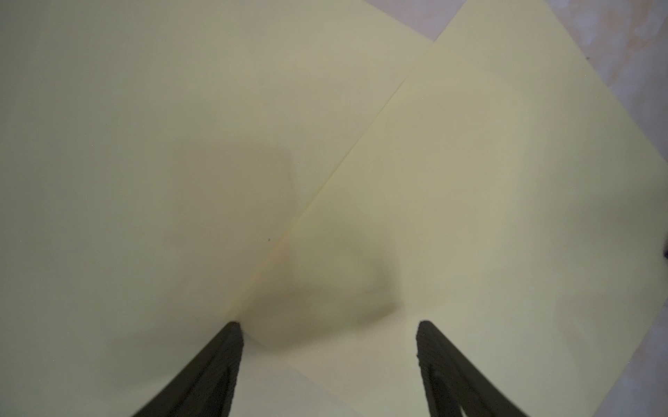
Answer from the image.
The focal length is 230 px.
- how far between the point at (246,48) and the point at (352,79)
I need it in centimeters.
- Around 4.3 centimeters, point to point.
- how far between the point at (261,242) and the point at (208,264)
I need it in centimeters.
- Around 2.2 centimeters, point to point.
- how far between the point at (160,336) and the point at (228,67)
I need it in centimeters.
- Around 10.2 centimeters, point to point.
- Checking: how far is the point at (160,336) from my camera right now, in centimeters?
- Roughly 9.2 centimeters.
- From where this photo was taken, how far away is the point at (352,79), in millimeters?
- Approximately 98 millimeters.
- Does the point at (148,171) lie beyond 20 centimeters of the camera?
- no
